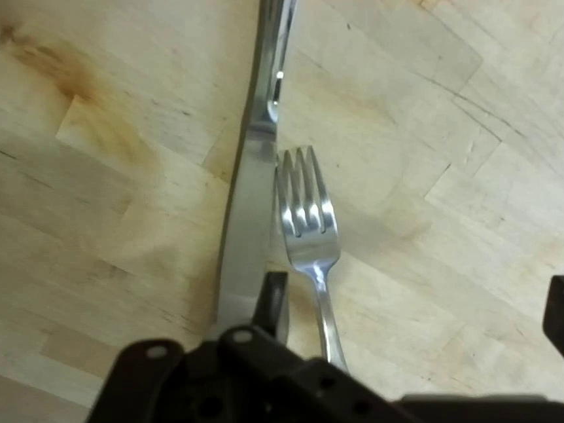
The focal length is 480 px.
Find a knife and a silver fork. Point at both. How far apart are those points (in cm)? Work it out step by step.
Knife: pixel (249, 216), depth: about 24.1 cm
Silver fork: pixel (314, 245), depth: about 24.5 cm
Difference in the image plane: about 3.6 cm
Depth difference = 24.5 - 24.1 = 0.4 cm
Distance = sqrt(difference in the image plane^2 + depth difference^2) = sqrt(3.6^2 + 0.4^2) = 3.6 cm
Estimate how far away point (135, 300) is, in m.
0.258
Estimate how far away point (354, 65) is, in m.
0.220
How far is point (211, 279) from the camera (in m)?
0.258
